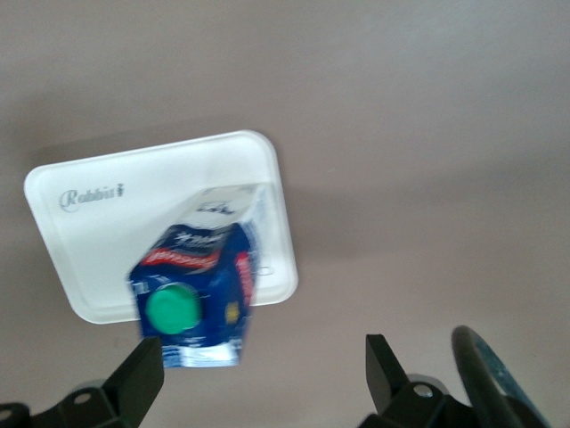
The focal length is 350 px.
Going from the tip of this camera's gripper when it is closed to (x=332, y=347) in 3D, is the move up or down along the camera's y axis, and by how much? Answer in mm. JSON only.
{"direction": "down", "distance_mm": 122}

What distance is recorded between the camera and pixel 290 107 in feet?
1.232

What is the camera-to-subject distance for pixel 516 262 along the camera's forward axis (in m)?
0.421

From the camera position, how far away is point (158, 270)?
22.5cm

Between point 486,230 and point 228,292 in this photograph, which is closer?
point 228,292

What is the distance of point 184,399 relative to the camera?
515mm

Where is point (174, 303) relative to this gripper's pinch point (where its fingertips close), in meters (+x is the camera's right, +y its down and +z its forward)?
(-0.059, -0.005, 0.049)

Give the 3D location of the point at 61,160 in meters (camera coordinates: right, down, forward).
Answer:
(-0.267, -0.066, 0.405)

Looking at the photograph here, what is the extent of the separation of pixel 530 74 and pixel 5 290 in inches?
27.14

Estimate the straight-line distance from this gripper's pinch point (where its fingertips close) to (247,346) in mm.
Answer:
341

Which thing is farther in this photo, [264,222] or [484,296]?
[484,296]

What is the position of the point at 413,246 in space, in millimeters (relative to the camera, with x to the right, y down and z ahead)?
(155, 38, 421)

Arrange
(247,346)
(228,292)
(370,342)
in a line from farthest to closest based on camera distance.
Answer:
(247,346)
(228,292)
(370,342)

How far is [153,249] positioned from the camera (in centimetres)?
25.6

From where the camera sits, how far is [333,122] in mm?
379

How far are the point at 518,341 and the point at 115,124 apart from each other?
57.9 centimetres

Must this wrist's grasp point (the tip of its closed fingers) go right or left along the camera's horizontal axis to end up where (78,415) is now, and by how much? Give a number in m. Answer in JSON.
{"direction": "left", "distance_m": 0.048}

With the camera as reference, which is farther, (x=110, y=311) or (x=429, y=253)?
(x=110, y=311)

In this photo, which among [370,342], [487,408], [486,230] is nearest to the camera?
[487,408]

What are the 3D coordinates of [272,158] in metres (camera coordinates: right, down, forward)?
(-0.016, -0.064, 0.384)

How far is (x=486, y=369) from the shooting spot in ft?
0.343

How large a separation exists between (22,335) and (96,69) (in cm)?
38.8

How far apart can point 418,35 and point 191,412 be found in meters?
0.586

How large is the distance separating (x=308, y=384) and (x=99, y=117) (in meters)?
0.445

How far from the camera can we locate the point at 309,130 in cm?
38.3

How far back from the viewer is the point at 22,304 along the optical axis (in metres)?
0.469

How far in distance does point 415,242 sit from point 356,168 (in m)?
0.119
